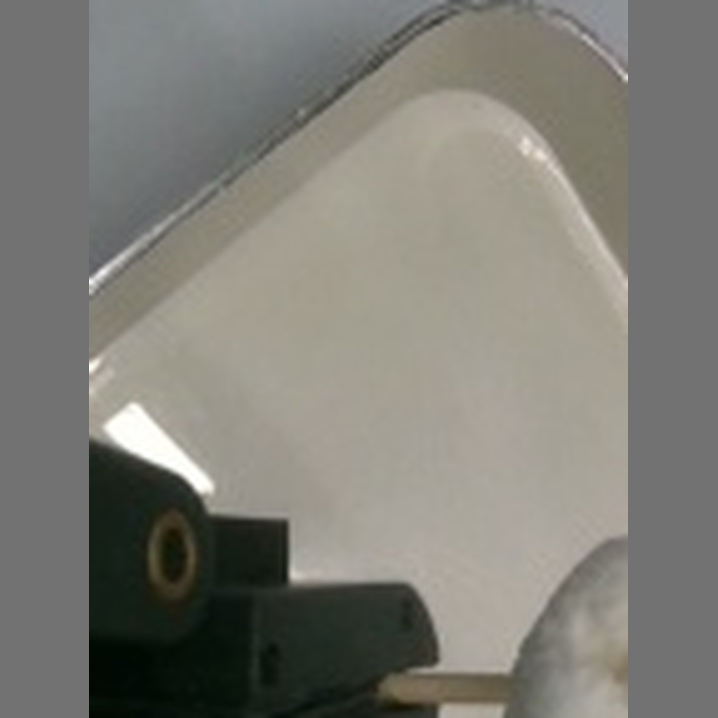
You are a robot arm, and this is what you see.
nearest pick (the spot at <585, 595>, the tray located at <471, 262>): the spot at <585, 595>
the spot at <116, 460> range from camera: 6.8 centimetres
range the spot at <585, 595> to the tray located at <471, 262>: 9.9 centimetres
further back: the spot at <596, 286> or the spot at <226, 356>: the spot at <596, 286>
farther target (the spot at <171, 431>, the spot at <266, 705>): the spot at <171, 431>
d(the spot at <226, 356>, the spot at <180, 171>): 2.6 centimetres
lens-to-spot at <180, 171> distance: 16.1 centimetres
